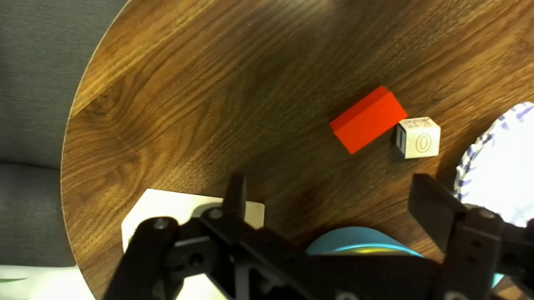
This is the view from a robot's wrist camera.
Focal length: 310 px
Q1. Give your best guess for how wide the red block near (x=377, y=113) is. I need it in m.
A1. Something like 0.037 meters.

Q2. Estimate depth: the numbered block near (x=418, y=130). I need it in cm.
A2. Maybe 27.8 centimeters.

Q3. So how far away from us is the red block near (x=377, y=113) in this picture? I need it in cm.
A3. Depth: 27.1 centimeters.

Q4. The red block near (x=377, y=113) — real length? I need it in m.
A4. Around 0.059 meters long.

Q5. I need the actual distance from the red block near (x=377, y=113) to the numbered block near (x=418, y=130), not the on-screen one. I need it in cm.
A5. Approximately 4.3 centimeters.

